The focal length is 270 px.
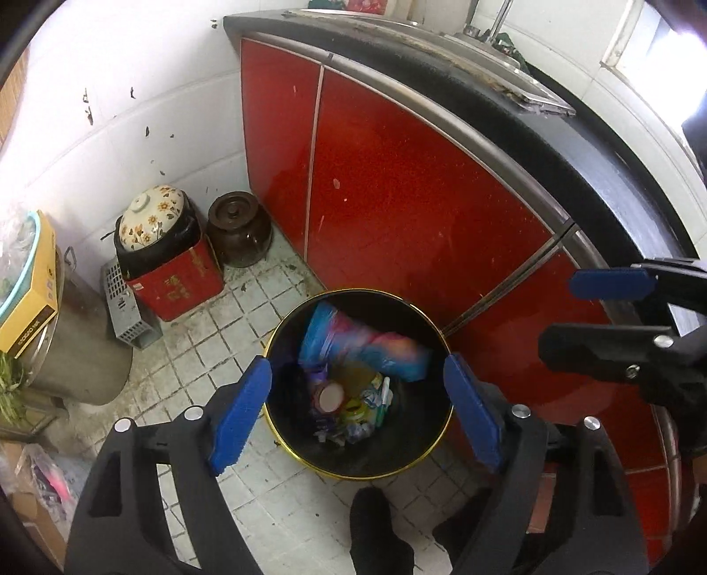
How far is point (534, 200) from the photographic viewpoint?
19.0 centimetres

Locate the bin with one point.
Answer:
(358, 460)

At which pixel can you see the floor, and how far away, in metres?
[229,336], 0.770 metres

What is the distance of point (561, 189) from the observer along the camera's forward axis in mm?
144

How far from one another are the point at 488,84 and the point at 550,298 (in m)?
0.222

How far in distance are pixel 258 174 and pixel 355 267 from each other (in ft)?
1.555

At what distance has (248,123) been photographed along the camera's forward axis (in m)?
0.625

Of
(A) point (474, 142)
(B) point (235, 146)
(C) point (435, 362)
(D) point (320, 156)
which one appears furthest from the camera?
(B) point (235, 146)

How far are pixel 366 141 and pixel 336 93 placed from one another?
0.091 m

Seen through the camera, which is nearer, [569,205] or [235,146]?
[569,205]

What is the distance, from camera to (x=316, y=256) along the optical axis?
69.7 centimetres

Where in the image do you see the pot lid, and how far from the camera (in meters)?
(153, 216), 0.523 meters

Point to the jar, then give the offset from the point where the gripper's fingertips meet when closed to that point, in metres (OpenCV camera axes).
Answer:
[237, 228], offset (-0.340, -0.209, 0.600)

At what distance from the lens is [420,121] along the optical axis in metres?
0.244

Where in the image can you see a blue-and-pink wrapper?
[366, 344]

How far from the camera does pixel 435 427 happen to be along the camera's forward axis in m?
0.308

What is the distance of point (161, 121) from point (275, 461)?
0.972 metres

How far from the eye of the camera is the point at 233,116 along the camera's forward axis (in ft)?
2.056

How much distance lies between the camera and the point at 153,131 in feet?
1.578

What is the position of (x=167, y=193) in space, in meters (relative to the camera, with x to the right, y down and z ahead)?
(-0.498, -0.251, 0.566)

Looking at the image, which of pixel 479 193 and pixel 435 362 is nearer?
pixel 479 193

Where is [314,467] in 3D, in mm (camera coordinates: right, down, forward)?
(-41, 187, 236)
